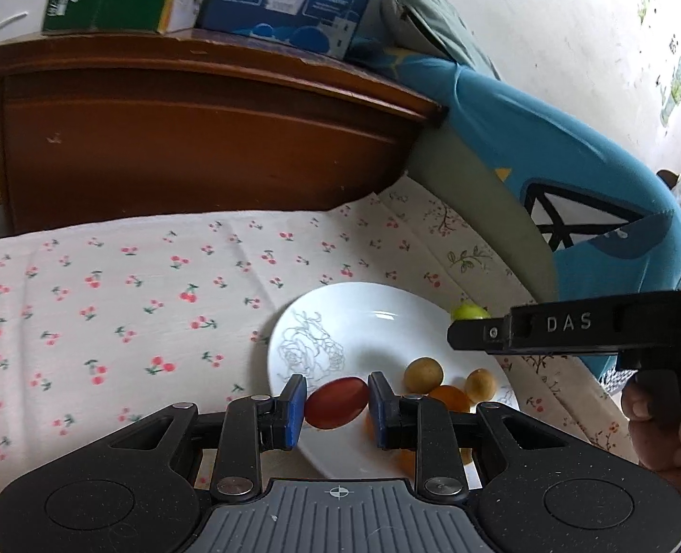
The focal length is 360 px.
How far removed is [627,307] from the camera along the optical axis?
0.101 m

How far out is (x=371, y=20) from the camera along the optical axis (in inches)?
19.76

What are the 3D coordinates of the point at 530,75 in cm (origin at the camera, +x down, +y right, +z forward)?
(-59.0, 54.5, 80.4)

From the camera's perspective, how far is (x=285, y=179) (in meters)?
0.374

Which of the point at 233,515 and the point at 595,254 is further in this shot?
the point at 595,254

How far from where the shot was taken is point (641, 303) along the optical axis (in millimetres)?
96

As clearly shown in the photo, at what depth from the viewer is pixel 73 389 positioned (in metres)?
0.158

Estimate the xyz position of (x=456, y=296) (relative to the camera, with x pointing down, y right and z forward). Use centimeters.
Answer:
(1.9, 11.2, 33.3)

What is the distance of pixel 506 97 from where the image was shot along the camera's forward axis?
0.991 feet

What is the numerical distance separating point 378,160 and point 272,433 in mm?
360

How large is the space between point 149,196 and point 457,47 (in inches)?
16.76

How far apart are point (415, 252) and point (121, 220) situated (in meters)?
0.288

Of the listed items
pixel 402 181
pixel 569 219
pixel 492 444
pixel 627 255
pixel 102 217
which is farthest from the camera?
pixel 402 181

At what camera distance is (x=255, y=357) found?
0.763 ft

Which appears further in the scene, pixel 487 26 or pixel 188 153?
pixel 487 26

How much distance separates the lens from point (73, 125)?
234mm

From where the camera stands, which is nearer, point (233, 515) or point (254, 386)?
point (233, 515)

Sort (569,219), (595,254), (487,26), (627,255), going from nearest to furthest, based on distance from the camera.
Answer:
(627,255) → (595,254) → (569,219) → (487,26)

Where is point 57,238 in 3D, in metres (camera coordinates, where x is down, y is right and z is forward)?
(-0.036, -0.237, 0.229)

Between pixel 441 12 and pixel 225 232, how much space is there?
0.411m

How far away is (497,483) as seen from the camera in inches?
2.19

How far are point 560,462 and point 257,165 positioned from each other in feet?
1.169

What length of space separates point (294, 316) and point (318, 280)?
70 mm
